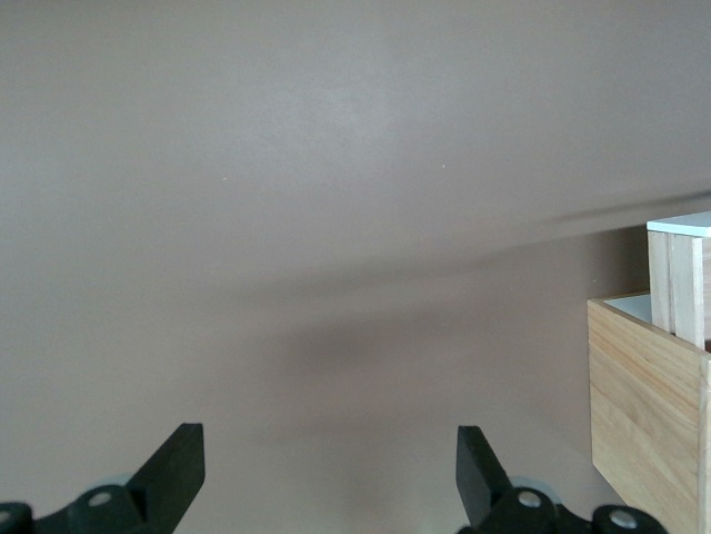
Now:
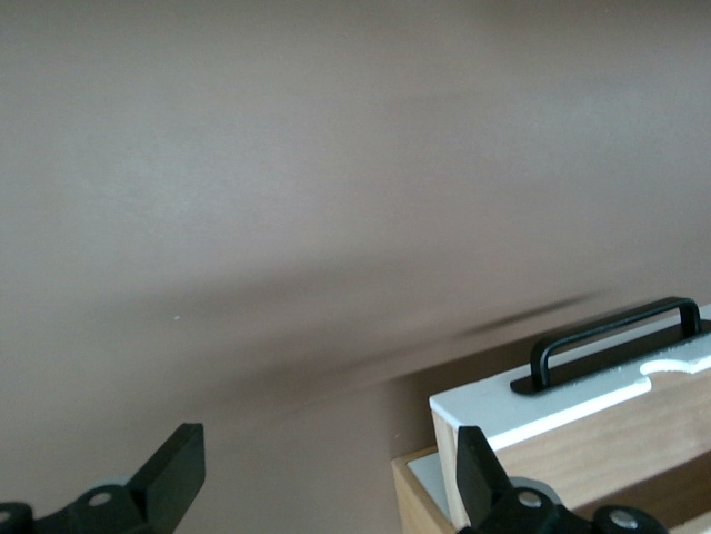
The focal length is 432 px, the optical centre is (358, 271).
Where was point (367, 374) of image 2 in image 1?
[577, 223]
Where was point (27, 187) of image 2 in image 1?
[358, 61]
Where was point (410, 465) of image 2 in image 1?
[607, 302]
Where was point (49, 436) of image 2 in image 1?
[355, 237]
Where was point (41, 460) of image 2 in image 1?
[349, 253]
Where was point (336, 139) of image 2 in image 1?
[576, 22]
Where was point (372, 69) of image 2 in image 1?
out of view
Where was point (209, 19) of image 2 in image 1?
out of view
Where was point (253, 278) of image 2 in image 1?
[499, 135]
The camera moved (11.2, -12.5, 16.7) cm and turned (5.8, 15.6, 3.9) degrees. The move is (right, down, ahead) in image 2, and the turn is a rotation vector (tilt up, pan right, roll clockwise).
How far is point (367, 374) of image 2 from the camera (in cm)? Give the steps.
Same point in image 1: (577, 223)
Lens distortion: small
Without the rotation = (577, 223) rotated by (-5.8, -15.6, -3.9) degrees = (441, 260)
Parallax in y = 260 - 374 = -114 px
Pixels from centre = 260 - 271 = -11 px
Depth = (focal length * move down - pixels from centre * move ahead) / parallax = (432 * (-12.5) - (-11) * 16.7) / (-114) = (-5400 - (-183.7)) / (-114) = -5216.3 / (-114) = 45.8 cm
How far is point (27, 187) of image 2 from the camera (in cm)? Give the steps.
Same point in image 1: (358, 61)
Lens distortion: small
Without the rotation = (358, 61) rotated by (-5.8, -15.6, -3.9) degrees = (227, 110)
Parallax in x = 227 - 27 = 200 px
Pixels from centre = 227 - 358 = -131 px
Depth = (focal length * move right - pixels from centre * move ahead) / parallax = (432 * 11.2 - (-131) * 16.7) / 200 = (4838.4 - (-2187.7)) / 200 = 7026.1 / 200 = 35.1 cm
